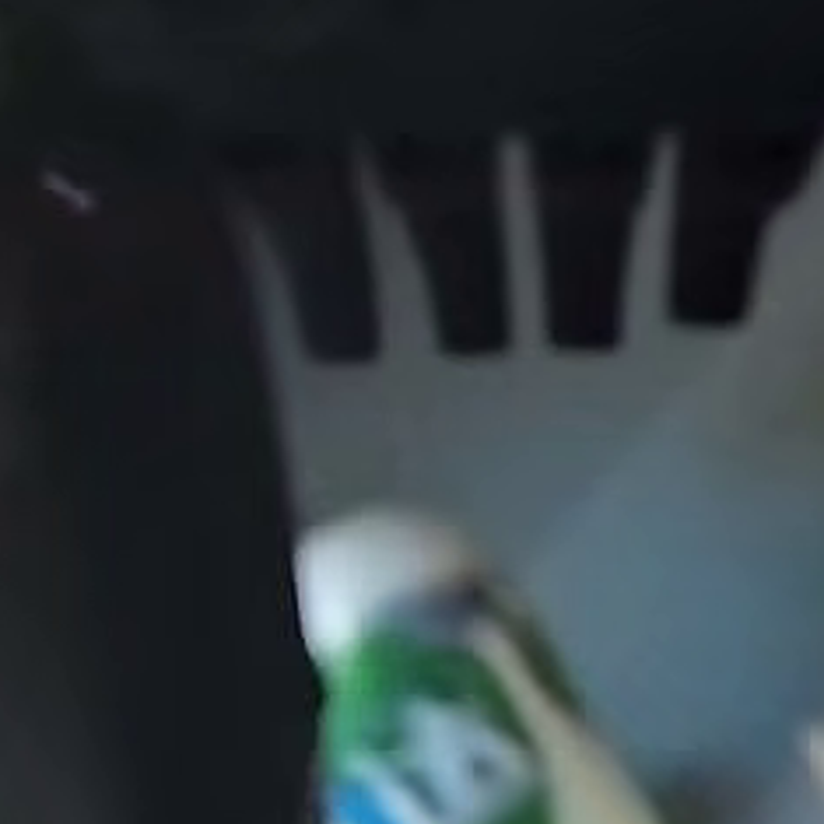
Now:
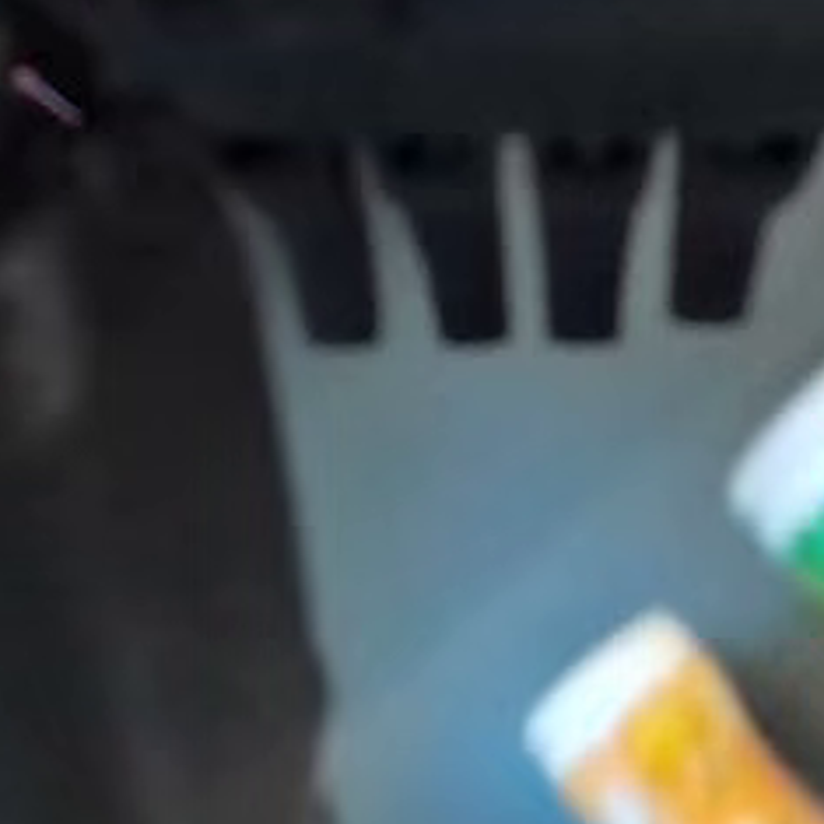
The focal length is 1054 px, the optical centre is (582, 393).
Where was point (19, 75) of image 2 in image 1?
on the gripper
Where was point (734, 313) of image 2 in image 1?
on the gripper
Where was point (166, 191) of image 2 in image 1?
on the gripper
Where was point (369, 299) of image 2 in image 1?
on the gripper
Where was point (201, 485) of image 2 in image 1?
on the gripper
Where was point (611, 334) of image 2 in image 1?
on the gripper
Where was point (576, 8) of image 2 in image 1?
on the gripper
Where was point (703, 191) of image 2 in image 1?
on the gripper
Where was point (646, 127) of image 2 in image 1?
on the gripper
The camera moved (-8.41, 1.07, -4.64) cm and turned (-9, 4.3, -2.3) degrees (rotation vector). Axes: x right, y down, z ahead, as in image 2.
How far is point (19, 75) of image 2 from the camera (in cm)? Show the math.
Match in image 1: it moves with the camera, so can't triangulate
Depth ≈ 5.4 cm
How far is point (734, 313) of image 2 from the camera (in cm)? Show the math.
Match in image 1: it moves with the camera, so can't triangulate
Depth ≈ 13.6 cm
